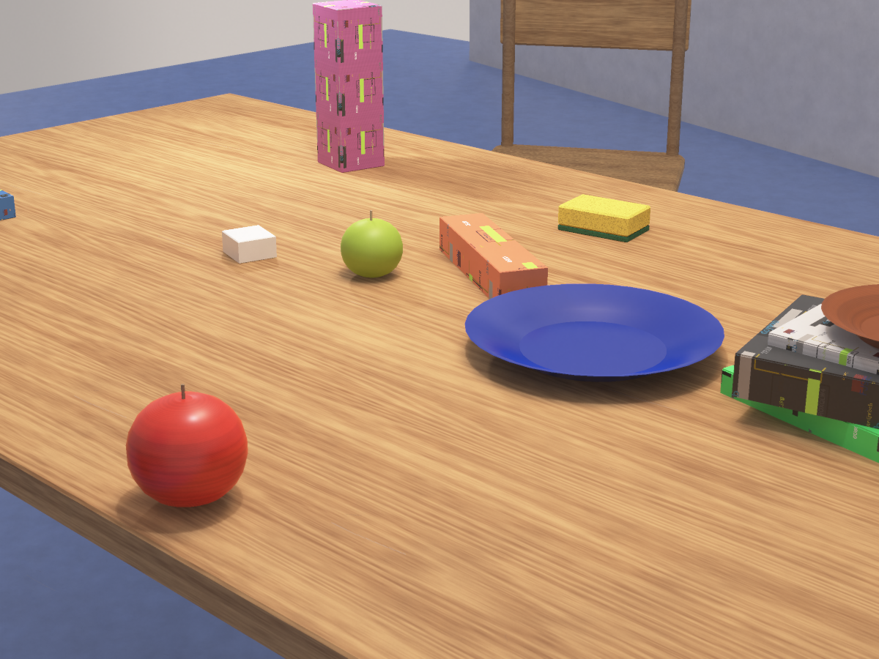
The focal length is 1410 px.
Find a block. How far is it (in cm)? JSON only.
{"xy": [249, 244], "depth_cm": 143.9}
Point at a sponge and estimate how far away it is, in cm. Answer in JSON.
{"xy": [604, 217], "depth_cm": 151.2}
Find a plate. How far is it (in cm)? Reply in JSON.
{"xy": [594, 331], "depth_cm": 125.3}
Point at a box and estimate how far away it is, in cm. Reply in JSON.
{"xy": [489, 255], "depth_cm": 134.9}
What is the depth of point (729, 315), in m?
1.30
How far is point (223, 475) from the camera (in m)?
0.93
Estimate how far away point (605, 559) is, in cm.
89.3
